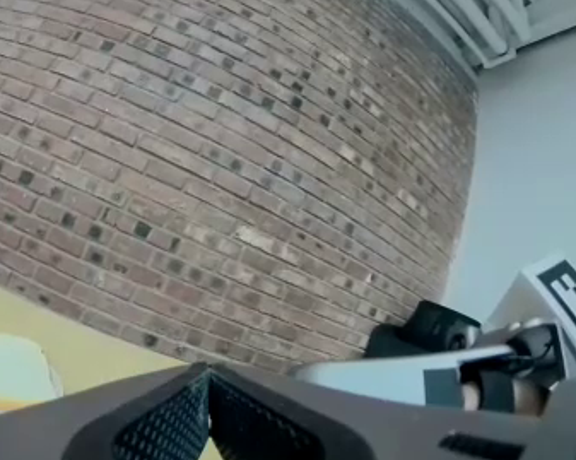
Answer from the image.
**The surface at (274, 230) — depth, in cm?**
Its depth is about 82.6 cm.

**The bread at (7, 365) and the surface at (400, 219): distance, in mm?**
Just about 1249 mm.

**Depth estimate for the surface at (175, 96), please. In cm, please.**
Around 67.0 cm.

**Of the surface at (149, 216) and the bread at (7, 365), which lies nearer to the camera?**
The bread at (7, 365) is closer.

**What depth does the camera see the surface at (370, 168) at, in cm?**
Its depth is about 100.7 cm.

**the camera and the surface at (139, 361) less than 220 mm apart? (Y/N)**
N.

